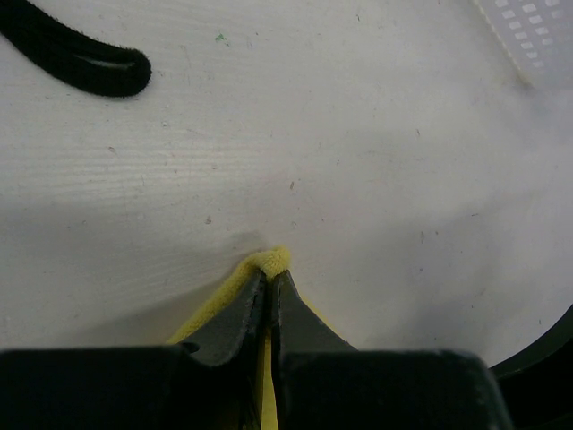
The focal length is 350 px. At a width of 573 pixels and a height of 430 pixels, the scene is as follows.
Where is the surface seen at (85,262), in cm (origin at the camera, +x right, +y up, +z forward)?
(-7.1, -1.5, 11.9)

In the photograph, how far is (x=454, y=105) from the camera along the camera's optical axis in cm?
23.9

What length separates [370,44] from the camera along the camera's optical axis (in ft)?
0.641

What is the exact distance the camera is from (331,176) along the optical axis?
0.179 metres

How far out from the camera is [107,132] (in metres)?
0.123

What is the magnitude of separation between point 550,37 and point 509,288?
187 mm

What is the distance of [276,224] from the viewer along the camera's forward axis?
16.1 cm

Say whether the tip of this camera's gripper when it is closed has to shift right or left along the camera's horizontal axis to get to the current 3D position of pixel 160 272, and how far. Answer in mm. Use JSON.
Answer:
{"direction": "left", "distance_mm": 42}

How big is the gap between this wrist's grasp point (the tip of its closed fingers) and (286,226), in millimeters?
26

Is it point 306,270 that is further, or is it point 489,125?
point 489,125

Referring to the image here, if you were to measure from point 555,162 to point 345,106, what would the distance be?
0.268 m

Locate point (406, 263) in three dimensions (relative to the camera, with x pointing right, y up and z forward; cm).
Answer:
(6.9, -2.8, 21.1)

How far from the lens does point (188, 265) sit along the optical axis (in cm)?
13.9

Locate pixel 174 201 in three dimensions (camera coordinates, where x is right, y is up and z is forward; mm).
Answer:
(-46, 7, 136)

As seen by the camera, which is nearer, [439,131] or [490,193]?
[439,131]

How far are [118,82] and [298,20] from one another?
0.094m

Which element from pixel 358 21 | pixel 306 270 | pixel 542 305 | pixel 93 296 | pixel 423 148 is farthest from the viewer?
pixel 542 305

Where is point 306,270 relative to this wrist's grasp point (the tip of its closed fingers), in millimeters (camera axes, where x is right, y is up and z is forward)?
(15, -1, 22)

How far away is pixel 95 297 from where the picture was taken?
0.121 metres

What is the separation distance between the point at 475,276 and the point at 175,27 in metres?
0.245

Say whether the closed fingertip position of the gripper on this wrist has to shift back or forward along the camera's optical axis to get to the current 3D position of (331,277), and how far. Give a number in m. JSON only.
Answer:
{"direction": "forward", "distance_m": 0.031}

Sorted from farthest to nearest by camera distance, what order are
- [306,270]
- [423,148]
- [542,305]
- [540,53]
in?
[542,305] → [540,53] → [423,148] → [306,270]

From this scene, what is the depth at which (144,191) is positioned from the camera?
0.130 m

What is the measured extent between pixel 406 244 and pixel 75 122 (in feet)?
0.583

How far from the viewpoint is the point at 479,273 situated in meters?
0.255

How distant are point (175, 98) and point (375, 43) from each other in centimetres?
12.3

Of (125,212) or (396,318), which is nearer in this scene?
(125,212)
